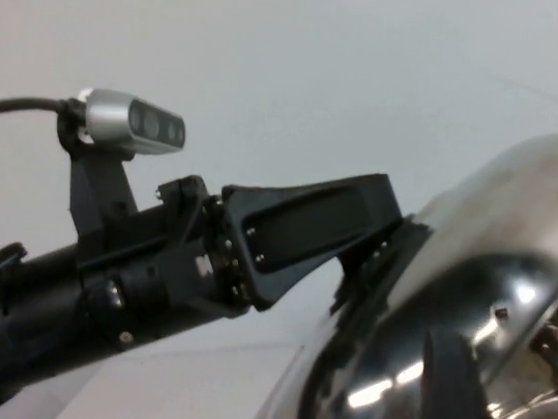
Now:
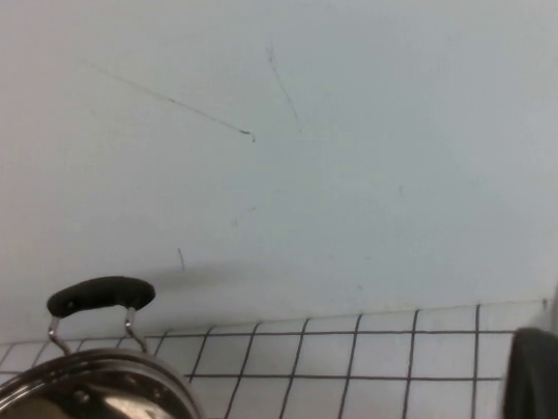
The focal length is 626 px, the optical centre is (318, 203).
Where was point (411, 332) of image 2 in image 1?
out of view
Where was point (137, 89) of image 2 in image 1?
[536, 94]
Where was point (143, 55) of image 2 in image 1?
[546, 64]
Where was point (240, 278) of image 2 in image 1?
out of view
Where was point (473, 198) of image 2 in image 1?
out of view
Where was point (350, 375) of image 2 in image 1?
out of view
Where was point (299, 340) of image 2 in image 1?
out of view
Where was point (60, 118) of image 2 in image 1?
[468, 126]
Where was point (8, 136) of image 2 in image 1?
[425, 146]
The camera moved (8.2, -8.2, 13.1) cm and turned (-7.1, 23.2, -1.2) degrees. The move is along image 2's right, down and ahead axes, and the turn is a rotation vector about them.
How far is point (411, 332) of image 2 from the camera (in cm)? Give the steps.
Match in image 1: out of view, so can't triangulate
Depth: about 50.0 cm
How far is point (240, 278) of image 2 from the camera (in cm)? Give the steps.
Match in image 1: out of view, so can't triangulate
Depth: about 52.9 cm
